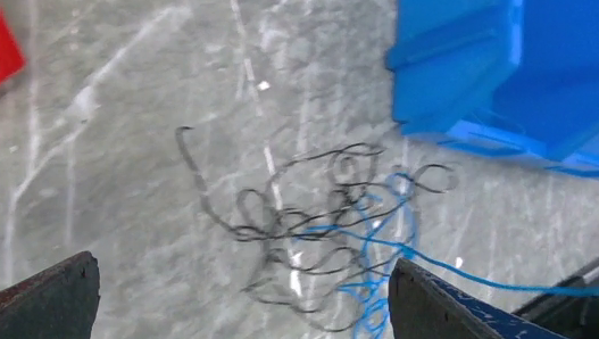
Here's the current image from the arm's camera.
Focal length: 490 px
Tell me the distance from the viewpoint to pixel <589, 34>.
16.6 in
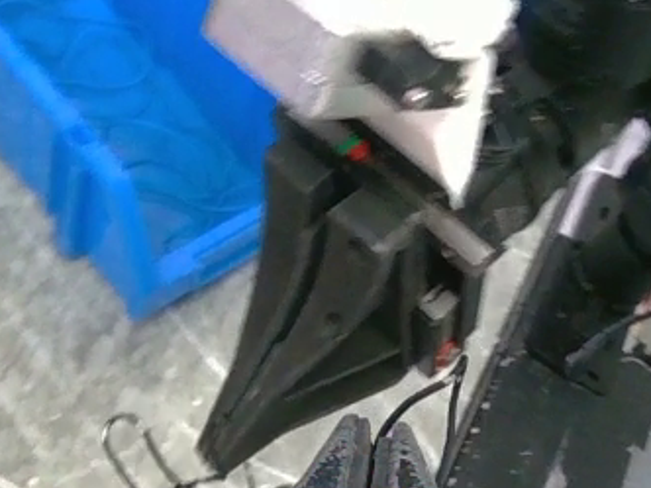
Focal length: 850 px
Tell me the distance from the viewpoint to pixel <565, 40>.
9.8 in
